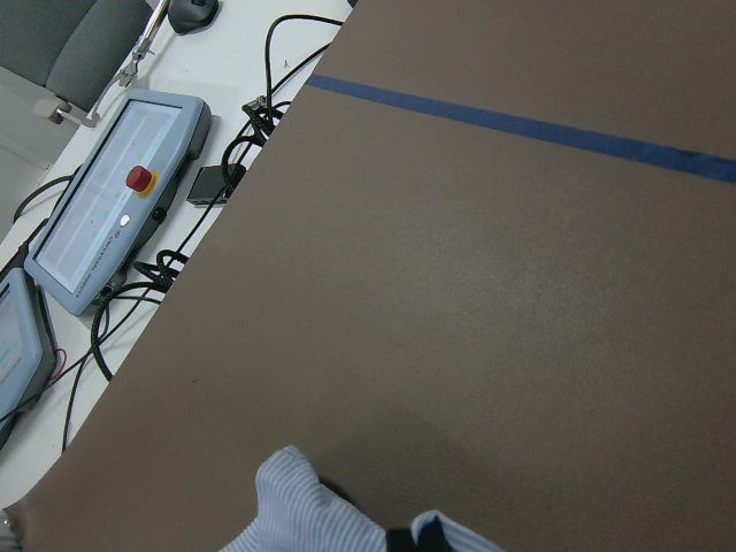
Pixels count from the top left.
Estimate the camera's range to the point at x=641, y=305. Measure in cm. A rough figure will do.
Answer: 21 centimetres, roughly.
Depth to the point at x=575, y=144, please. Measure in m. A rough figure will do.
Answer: Maybe 0.25 metres.
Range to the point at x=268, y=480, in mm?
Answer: 221 millimetres, roughly.
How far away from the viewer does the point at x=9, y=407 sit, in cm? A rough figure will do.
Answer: Approximately 60 centimetres.
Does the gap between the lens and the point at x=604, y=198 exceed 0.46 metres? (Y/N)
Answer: N
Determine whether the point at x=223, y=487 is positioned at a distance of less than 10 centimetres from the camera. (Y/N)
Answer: N
